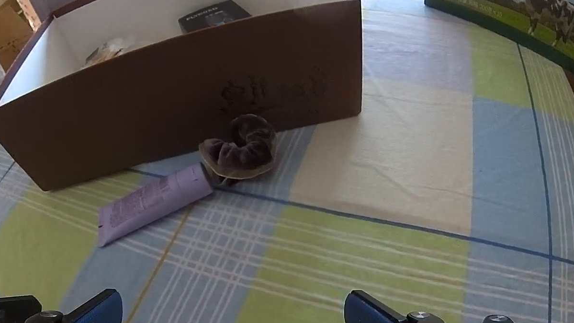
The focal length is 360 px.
Operator: Check whether the dark velvet scrunchie near [249, 155] measures more than 0.94 inches from side to side.
1) No 2) Yes
Robot: 2
Operator: What's the distance to the dark velvet scrunchie near [249, 155] from the camera position?
1) 18.1 inches 2) 3.6 inches 3) 6.1 inches 4) 10.5 inches
Robot: 4
Operator: Camera distance of the purple tube near [172, 192]?
1) 11.2 inches 2) 54.2 inches 3) 119.2 inches 4) 24.6 inches
Robot: 1
